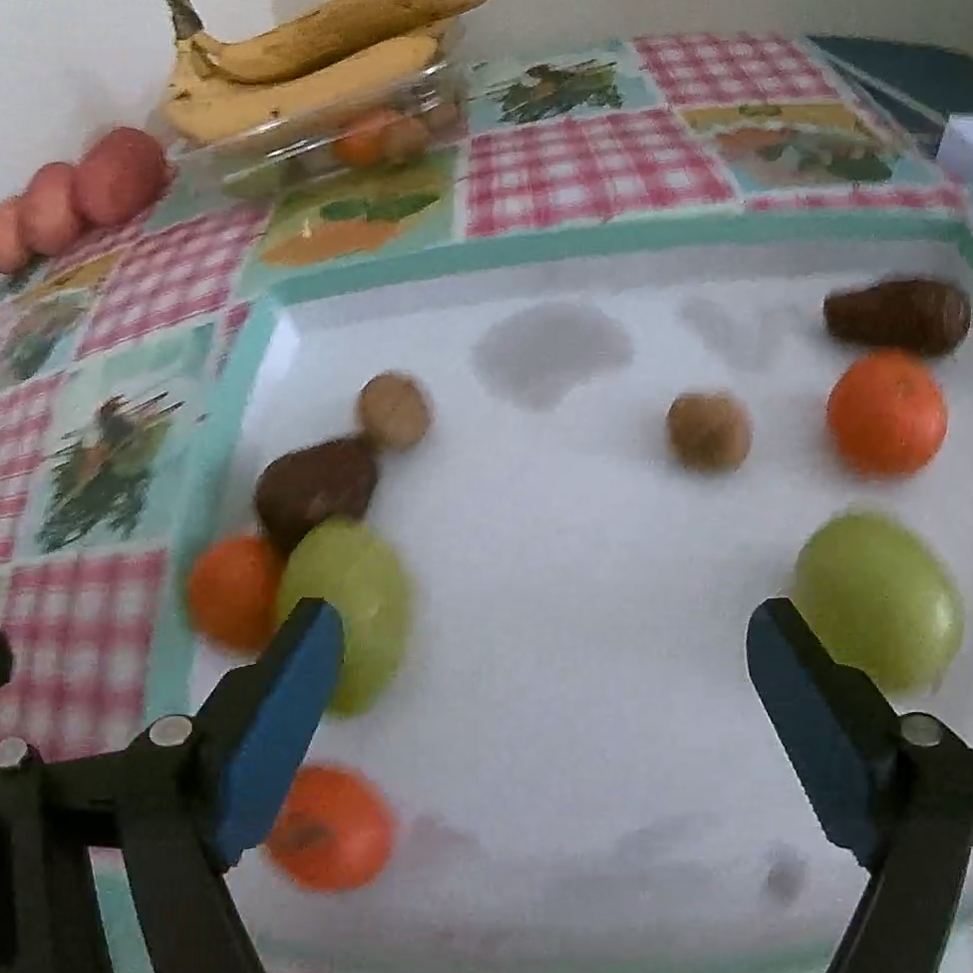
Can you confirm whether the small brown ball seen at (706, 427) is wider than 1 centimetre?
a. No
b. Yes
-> b. Yes
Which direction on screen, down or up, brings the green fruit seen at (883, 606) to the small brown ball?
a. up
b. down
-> a. up
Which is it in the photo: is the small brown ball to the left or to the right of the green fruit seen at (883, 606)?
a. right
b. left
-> b. left
